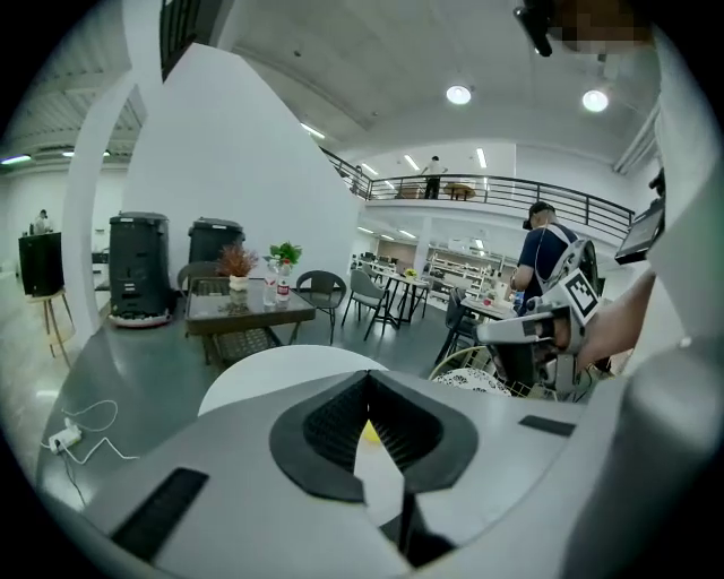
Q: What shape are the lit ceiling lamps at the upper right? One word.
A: Round
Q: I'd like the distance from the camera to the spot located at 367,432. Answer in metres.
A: 0.29 m.
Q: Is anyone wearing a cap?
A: Yes, a man on the right.
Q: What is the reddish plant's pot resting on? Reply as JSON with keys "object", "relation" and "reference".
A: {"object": "reddish plant's pot", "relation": "on", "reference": "table"}
